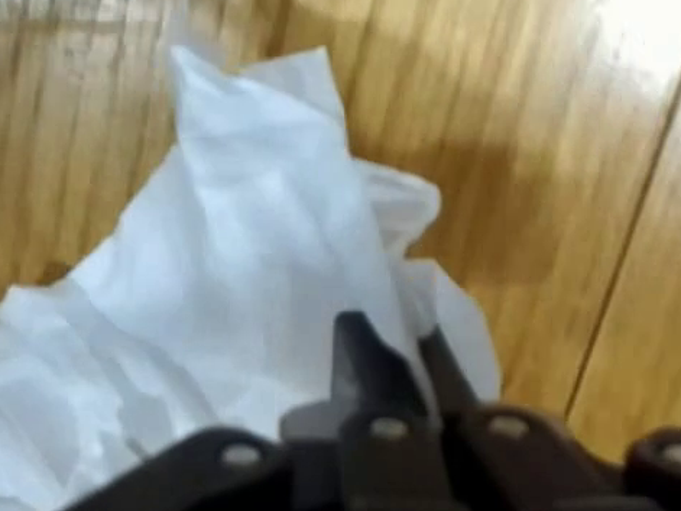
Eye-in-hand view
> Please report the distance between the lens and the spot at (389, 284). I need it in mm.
163
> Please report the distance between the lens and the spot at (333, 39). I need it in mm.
221
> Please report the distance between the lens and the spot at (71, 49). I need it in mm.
220
